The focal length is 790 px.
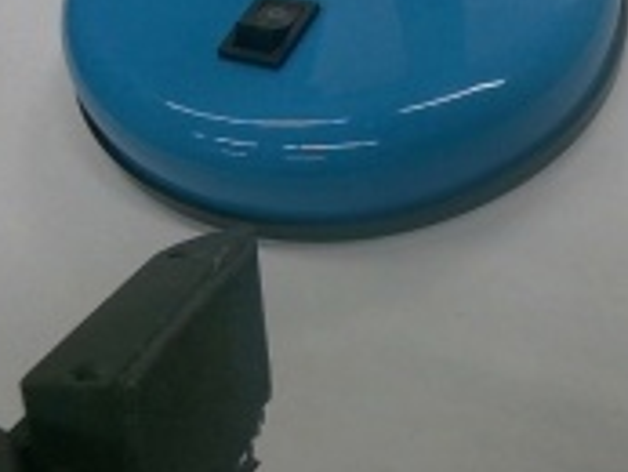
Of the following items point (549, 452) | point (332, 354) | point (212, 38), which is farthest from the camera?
point (212, 38)

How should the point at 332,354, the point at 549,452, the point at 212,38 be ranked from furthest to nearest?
the point at 212,38 > the point at 332,354 > the point at 549,452

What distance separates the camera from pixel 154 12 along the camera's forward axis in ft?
0.644

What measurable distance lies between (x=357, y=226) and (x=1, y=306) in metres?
0.079

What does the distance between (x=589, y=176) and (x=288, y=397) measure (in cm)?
8.2

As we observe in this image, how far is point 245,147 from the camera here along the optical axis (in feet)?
0.562

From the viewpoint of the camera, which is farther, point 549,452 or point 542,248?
point 542,248

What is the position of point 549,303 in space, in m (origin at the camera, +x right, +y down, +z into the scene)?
(0.048, 0.014, 0.157)

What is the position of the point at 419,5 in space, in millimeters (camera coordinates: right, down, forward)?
(24, -52, 180)

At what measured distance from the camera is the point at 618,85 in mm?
186

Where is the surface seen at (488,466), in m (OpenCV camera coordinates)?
(0.032, 0.043, 0.141)

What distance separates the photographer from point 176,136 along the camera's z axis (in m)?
0.178

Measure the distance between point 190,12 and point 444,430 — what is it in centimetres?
11.1

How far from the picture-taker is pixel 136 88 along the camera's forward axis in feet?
0.608

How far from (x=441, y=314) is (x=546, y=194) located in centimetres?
3.8

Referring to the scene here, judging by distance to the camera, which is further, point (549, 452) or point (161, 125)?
point (161, 125)

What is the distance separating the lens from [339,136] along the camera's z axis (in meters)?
0.167

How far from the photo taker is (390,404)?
0.153m

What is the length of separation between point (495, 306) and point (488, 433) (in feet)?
0.091

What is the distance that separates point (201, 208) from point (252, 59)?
0.113ft

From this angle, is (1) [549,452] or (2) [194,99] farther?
(2) [194,99]

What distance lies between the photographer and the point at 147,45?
0.626 ft

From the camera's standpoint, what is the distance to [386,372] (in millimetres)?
157
